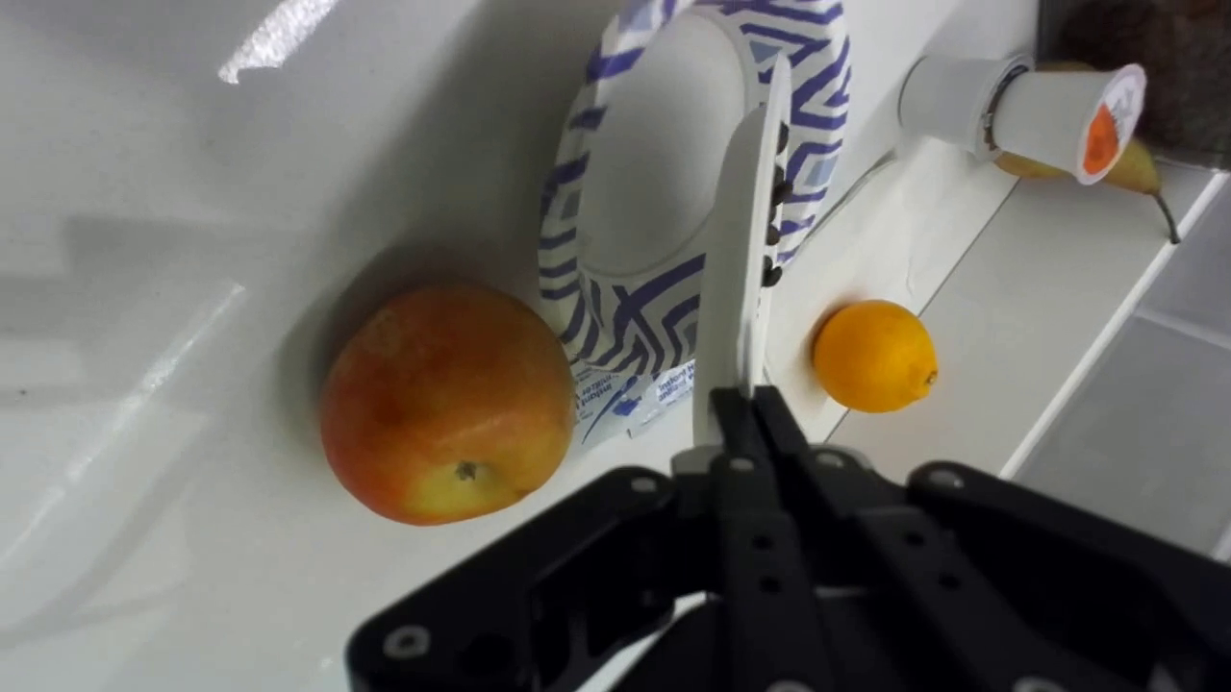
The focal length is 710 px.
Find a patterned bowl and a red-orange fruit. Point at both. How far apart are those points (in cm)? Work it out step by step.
Patterned bowl: at (566, 220), depth ~ 22.9 cm
Red-orange fruit: at (447, 404), depth ~ 20.0 cm
Difference across the image ~ 6.6 cm
Depth difference = 22.9 - 20.0 = 2.9 cm
Distance = sqrt(difference across the image**2 + depth difference**2) = sqrt(6.6**2 + 2.9**2) = 7.2 cm
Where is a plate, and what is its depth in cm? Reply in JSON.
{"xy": [726, 289], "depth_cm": 16.6}
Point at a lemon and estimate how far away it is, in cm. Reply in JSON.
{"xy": [874, 357], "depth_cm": 38.9}
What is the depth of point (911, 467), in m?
0.458
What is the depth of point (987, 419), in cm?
44.8
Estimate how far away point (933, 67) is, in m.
0.359
